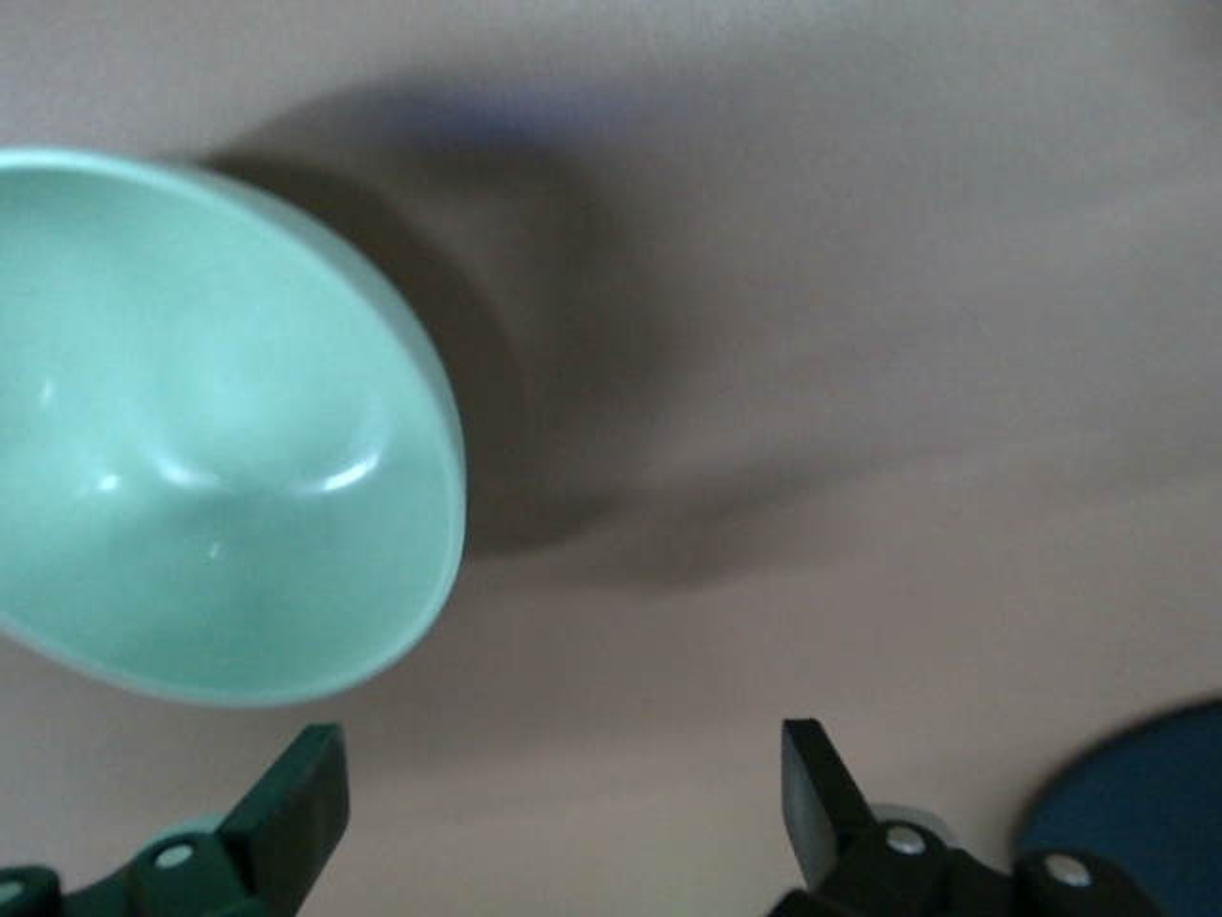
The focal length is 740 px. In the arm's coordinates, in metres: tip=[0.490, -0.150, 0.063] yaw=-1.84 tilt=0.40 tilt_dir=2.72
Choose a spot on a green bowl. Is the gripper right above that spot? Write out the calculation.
Green bowl: pixel (212, 442)
Going straight down, the gripper lands at: (592, 539)
Offset right in the image ≈ -0.107 m
Offset up in the image ≈ 0.036 m
Image right, in the arm's axes = (cos(yaw), sin(yaw)) = (cos(-1.84), sin(-1.84)) = (-0.266, -0.964)
Image up, in the arm's axes = (-sin(yaw), cos(yaw)) = (0.964, -0.266)
Move = offset right · image right + offset up · image up = -0.107 · (-0.266, -0.964) + 0.036 · (0.964, -0.266) = (0.063, 0.094) m
New position = tip + move = (0.490, -0.150) + (0.063, 0.094) = (0.553, -0.056) m
Distance to move = √(0.063² + 0.094²) = 0.113 m
Lined up (within 0.02 m)? 0.113 ≥ 0.02, so no
